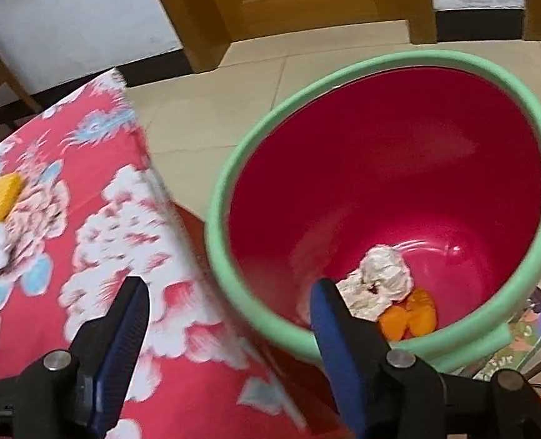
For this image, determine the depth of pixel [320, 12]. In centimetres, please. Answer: 138.9 cm.
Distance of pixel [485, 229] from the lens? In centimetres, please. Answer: 37.7 cm.
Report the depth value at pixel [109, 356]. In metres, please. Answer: 0.078 m.
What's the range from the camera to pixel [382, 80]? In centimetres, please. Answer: 30.7 cm.
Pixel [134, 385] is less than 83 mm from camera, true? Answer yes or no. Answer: No.
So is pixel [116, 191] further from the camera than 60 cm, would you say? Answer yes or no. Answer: No.
